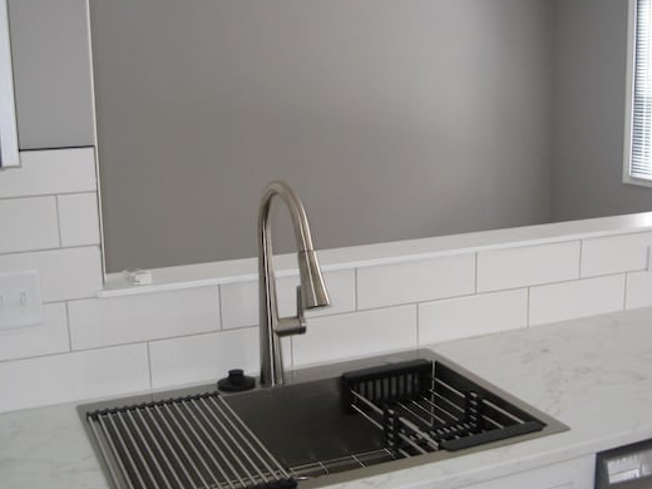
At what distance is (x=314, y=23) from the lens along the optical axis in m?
5.17

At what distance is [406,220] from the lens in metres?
5.68

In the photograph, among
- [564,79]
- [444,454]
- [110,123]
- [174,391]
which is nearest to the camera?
[444,454]

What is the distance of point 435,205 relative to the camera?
575 cm

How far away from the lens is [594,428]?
4.94ft

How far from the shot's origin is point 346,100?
5.35 metres

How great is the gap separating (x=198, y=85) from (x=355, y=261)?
10.9 ft

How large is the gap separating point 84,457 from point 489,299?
1.02 m

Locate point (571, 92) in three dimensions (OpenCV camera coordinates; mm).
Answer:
(1759, -1093, 6003)

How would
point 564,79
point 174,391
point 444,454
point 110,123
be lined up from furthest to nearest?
point 564,79 > point 110,123 > point 174,391 > point 444,454

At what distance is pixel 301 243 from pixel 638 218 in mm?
1223

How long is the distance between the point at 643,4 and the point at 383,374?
4424 millimetres

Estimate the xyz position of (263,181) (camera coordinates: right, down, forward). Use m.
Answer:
(-0.38, -0.39, 5.19)

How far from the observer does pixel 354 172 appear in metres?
5.44

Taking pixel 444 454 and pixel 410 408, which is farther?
pixel 410 408

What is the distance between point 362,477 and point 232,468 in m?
0.22

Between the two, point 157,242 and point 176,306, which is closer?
point 176,306

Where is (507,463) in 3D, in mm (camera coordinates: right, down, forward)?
(301, 364, 1391)

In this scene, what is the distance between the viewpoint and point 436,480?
4.39ft

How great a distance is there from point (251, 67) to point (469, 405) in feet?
12.2

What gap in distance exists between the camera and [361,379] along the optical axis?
1.80m

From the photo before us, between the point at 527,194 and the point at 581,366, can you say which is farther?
the point at 527,194

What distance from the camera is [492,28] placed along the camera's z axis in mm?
5814
